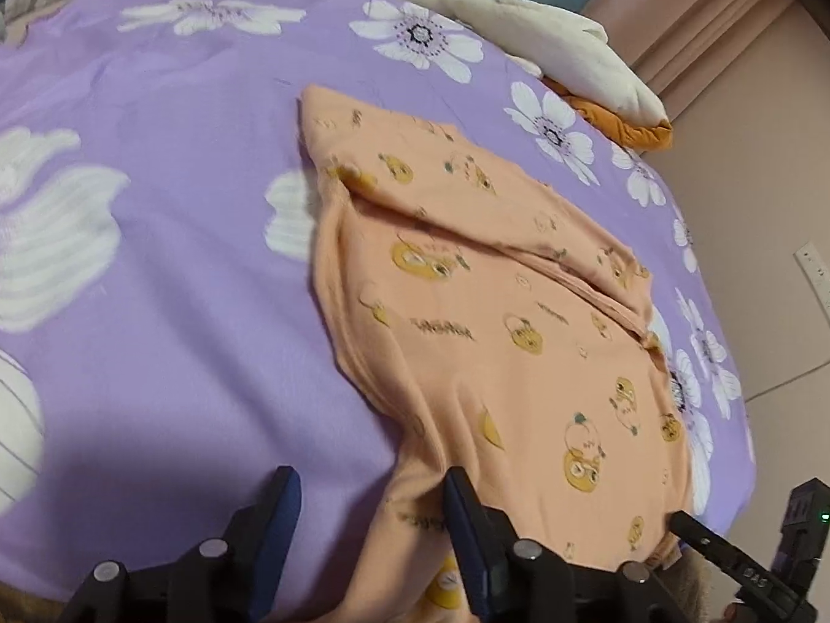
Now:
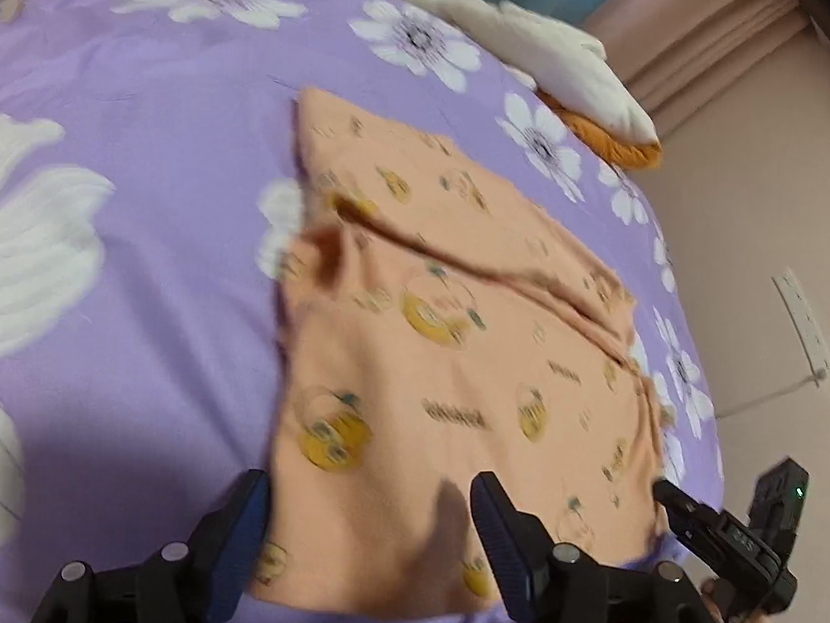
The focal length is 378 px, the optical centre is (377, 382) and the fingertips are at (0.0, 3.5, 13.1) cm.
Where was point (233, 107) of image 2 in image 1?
[239, 109]
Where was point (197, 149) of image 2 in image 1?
[207, 147]
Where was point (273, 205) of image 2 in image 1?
[280, 194]
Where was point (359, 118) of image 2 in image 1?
[360, 110]
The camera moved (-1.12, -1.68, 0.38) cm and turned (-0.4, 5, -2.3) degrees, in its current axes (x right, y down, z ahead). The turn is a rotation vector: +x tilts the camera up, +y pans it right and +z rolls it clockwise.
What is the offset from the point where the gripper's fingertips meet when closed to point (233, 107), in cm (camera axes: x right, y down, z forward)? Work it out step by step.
Match in image 1: (239, 109)
Lens distortion: large, but it mostly cancels out here
Without the rotation = (239, 109) rotated by (0.4, -5, 2.3) degrees = (211, 89)
Parallax in x = 211 - 233 = -22 px
Pixels from centre = 211 - 377 = -166 px
Depth = (focal length * move right - pixels from centre * move ahead) / parallax = (378 * (-1.12) - (-166) * 0.38) / (-22) = (-423.36 - (-63.08)) / (-22) = -360.28 / (-22) = 16.4 cm
Right of the camera ≈ -8.4 cm
Down from the camera ≈ -15.9 cm
Offset = (right, down, depth) - fingertips = (-8.4, -15.9, 16.4) - (0.0, 3.5, 13.1) = (-8.4, -19.4, 3.3) cm
Between the fingers? no
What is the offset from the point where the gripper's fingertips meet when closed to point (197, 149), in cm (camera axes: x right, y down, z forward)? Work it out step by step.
Match in image 1: (207, 147)
Lens distortion: too large to triangulate
Depth ≈ 14.5 cm
Right of the camera ≈ -8.9 cm
Down from the camera ≈ -11.5 cm
Offset = (right, down, depth) - fingertips = (-8.9, -11.5, 14.5) - (0.0, 3.5, 13.1) = (-8.9, -15.0, 1.4) cm
Between the fingers? no
